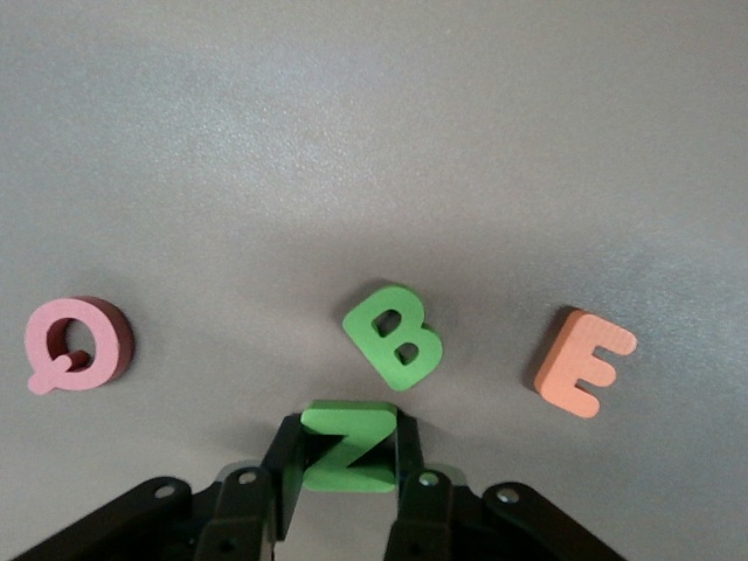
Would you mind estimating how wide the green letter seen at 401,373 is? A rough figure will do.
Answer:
Approximately 2 centimeters.
